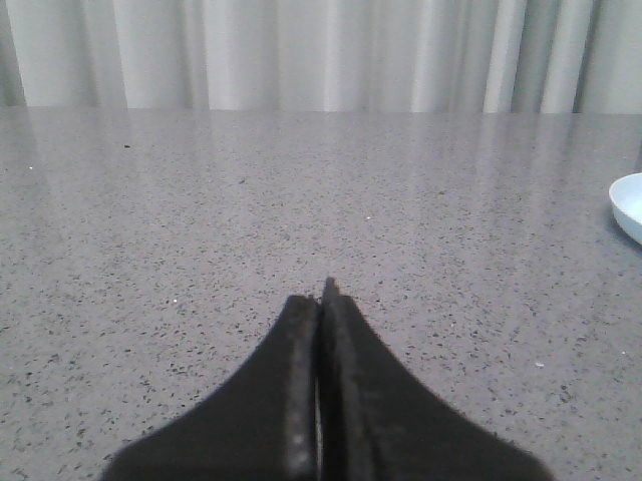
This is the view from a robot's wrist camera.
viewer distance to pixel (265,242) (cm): 34.3
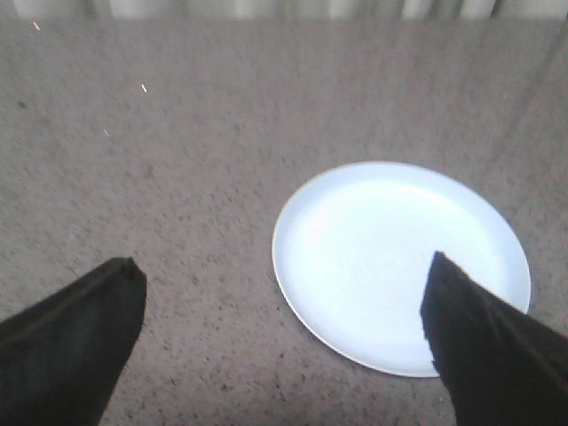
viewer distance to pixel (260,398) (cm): 26.9
